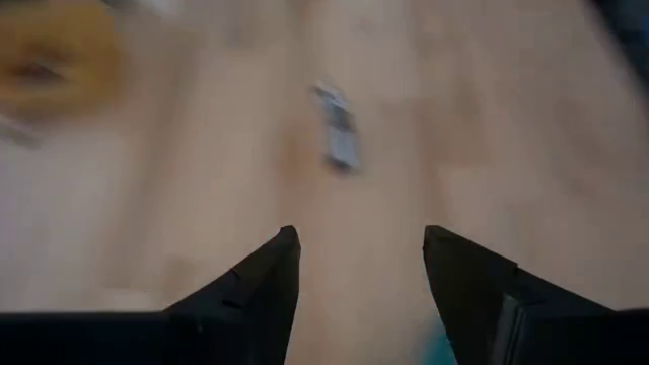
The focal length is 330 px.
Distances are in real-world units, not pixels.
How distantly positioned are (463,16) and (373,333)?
35.4cm

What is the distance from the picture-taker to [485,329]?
70mm

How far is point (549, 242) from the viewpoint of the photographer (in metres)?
0.249

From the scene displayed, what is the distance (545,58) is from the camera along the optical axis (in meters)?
0.337

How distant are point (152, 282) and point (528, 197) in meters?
0.307

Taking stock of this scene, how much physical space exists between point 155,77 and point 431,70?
0.295m

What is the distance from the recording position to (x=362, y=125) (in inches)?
12.18

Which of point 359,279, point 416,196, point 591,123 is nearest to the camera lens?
point 359,279

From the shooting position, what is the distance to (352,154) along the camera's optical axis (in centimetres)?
29.4

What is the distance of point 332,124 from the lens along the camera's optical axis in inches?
12.16

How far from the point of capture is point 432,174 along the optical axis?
0.923 ft

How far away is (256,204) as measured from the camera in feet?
0.910

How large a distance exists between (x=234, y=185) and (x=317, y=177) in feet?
0.240

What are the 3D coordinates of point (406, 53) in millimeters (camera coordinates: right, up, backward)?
(85, 142, -351)

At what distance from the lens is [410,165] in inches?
11.29

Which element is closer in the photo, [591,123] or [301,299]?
[301,299]

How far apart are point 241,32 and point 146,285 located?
28.9 centimetres

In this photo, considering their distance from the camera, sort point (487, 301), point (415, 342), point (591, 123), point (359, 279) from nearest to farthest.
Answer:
point (487, 301) → point (415, 342) → point (359, 279) → point (591, 123)

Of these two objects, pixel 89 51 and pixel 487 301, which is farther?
pixel 89 51

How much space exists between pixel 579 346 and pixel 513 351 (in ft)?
0.055

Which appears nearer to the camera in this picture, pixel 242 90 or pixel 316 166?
pixel 316 166

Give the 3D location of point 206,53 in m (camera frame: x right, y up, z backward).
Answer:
(-0.136, 0.149, -0.368)

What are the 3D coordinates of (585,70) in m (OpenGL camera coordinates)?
(0.261, 0.116, -0.327)
